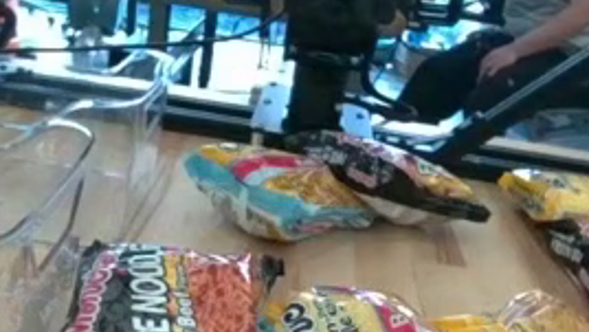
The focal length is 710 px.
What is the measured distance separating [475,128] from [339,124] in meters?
0.147

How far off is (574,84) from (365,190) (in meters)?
0.315

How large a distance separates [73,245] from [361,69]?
1.373 ft

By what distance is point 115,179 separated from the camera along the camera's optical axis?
0.608 meters

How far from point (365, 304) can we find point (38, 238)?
6.61 inches

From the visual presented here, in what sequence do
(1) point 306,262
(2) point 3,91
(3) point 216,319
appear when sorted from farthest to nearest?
(2) point 3,91 > (1) point 306,262 > (3) point 216,319

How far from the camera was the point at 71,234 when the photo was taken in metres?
0.366

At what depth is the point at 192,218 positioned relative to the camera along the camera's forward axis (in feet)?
1.849

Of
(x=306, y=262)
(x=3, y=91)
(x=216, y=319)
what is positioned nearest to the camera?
(x=216, y=319)

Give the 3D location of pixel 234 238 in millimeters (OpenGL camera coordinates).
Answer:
(-47, -57, -543)

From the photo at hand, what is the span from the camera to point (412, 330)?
0.352m

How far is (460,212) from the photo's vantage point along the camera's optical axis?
59.7 centimetres

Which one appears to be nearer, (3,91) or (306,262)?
(306,262)

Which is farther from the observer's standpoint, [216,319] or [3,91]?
[3,91]

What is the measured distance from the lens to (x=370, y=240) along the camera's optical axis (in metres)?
0.582

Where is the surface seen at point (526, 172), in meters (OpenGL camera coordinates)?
(0.221, -0.009, -0.708)

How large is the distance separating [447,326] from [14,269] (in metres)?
0.244

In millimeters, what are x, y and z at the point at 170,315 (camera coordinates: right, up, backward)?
(-62, -74, -344)

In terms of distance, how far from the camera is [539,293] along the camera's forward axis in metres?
0.449

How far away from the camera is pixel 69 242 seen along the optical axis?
37.0cm

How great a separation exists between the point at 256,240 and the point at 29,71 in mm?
441

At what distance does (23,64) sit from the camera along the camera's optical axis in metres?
0.865
